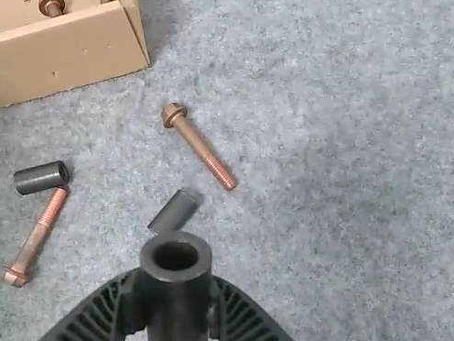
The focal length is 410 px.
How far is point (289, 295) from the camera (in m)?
0.27
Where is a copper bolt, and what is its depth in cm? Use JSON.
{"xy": [174, 115], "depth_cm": 29.3}
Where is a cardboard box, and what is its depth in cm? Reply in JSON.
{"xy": [27, 56], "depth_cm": 27.9}
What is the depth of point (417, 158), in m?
0.28
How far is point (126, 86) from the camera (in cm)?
32.1
